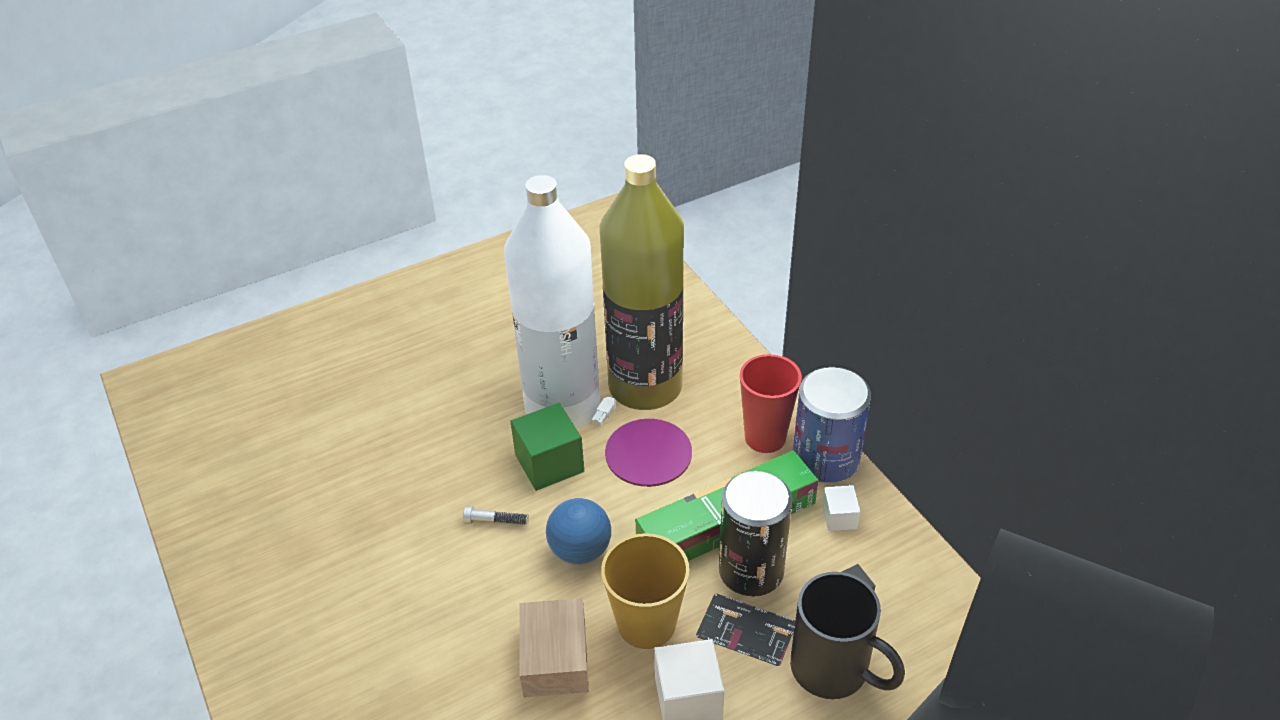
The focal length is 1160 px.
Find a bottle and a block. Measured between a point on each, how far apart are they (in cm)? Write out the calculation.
Bottle: pixel (643, 291), depth ≈ 120.7 cm
Block: pixel (553, 647), depth ≈ 106.9 cm
Gap in the image plane ≈ 34.8 cm
Depth gap = 120.7 - 106.9 = 13.8 cm
Distance = √(gap in the image plane² + depth gap²) = √(34.8² + 13.8²) = 37.4 cm
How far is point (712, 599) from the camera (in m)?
1.15
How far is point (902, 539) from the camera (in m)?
1.20
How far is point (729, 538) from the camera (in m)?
1.10
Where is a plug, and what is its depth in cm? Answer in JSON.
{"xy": [604, 411], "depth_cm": 131.8}
